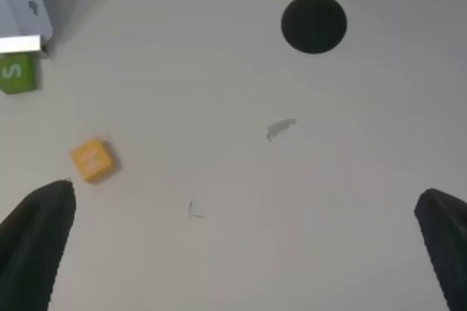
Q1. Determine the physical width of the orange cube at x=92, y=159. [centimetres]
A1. 3.3

